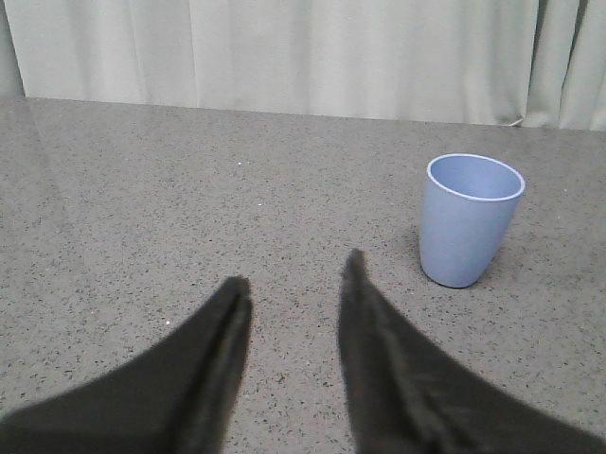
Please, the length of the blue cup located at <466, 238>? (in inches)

4.8in

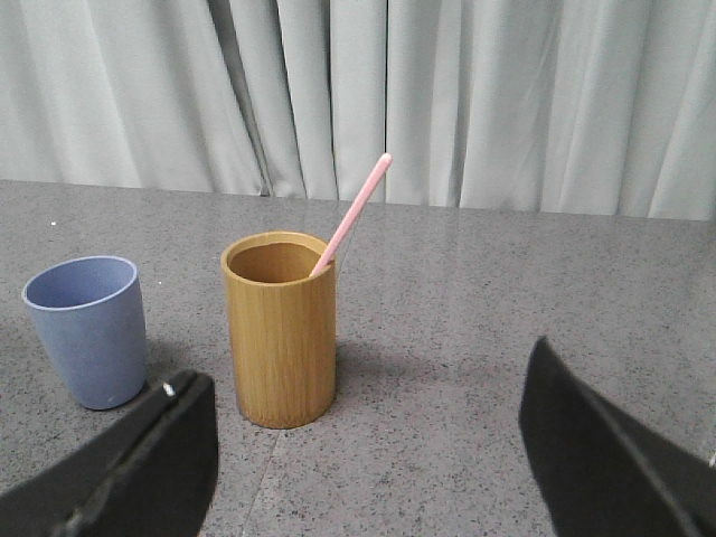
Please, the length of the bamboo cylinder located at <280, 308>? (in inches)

6.0in

